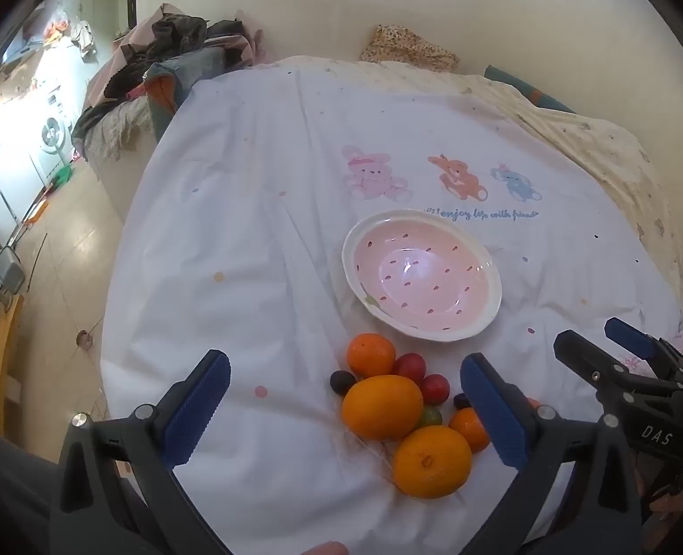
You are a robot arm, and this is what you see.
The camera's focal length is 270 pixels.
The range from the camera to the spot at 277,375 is 21 cm.
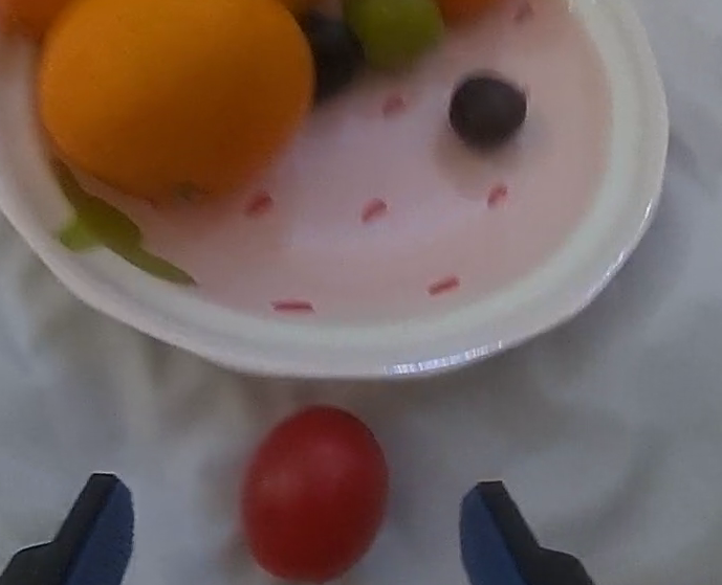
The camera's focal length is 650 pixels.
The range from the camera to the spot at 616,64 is 18 cm.
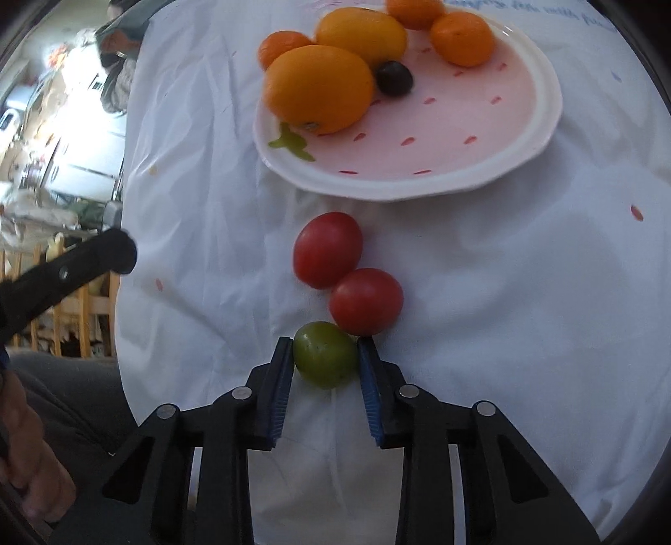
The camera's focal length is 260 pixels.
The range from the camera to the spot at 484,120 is 10 cm.
